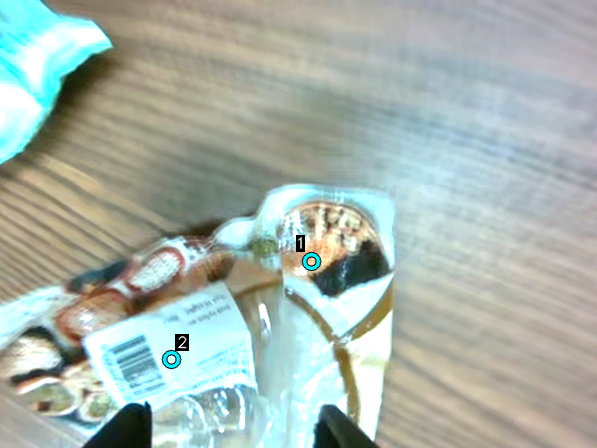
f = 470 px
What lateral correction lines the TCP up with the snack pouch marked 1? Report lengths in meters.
0.028 metres right

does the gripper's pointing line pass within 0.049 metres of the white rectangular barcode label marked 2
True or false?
True

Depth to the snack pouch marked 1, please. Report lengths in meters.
0.165 metres

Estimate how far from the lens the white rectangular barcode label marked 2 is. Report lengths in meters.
0.152 metres

